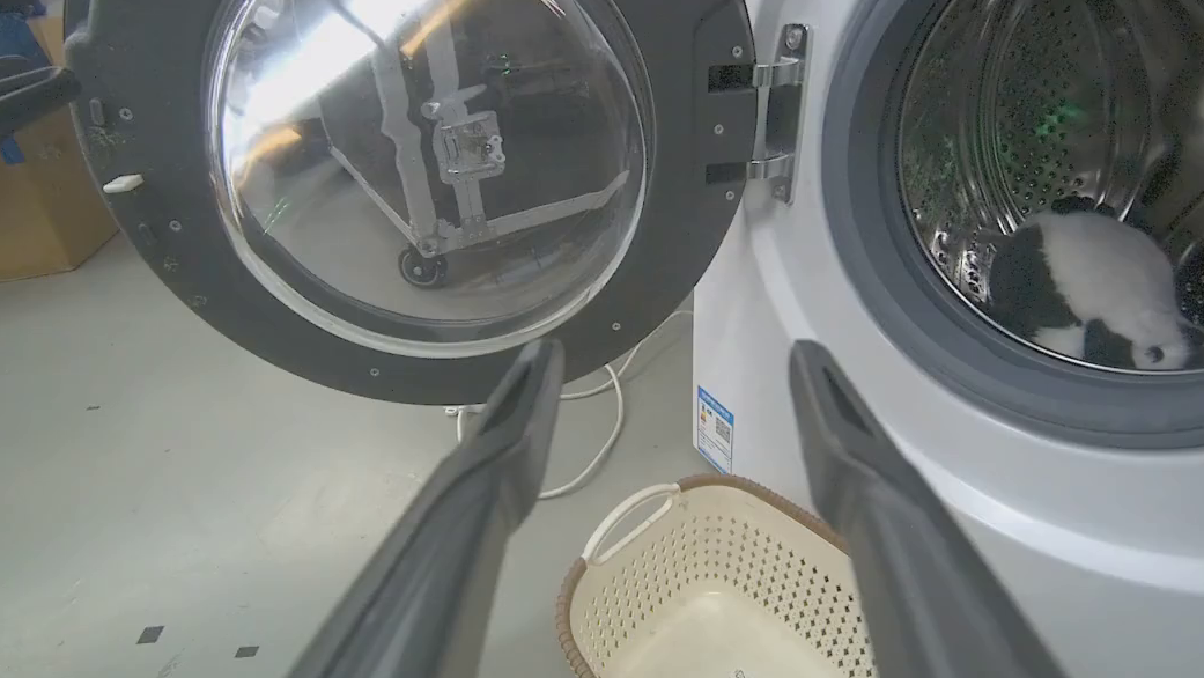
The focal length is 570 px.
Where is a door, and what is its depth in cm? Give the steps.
Location: (686, 61)
Edge pixels: (87, 159), (751, 159)
Span in the image = 751 - 87 = 664 px
Actual span ≈ 46.1 cm
Distance = focal length · actual span / span in the image = 570 · 46.1 / 664 = 39.6 cm
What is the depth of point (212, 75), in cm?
33.8
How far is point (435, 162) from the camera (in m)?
0.37
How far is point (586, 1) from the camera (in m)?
0.36
